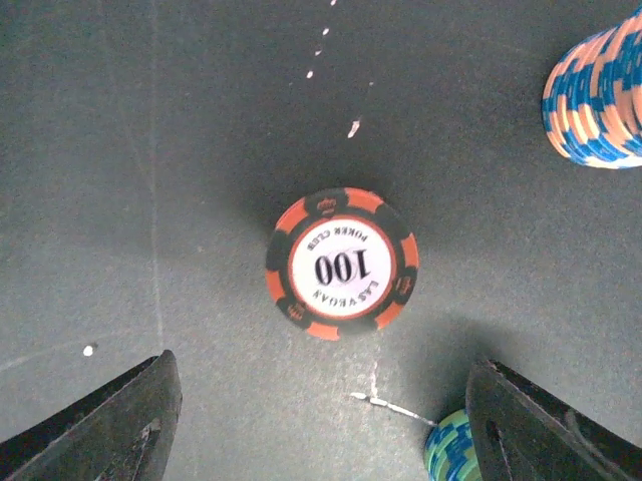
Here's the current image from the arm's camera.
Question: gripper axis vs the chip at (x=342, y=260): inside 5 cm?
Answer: Yes.

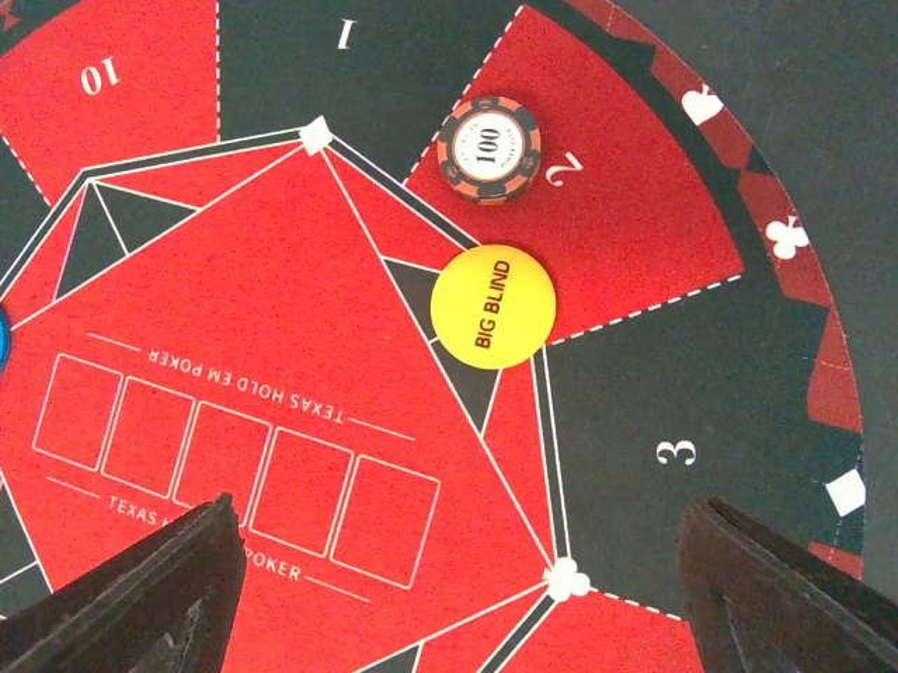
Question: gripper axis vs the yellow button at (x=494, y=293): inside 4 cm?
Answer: Yes.

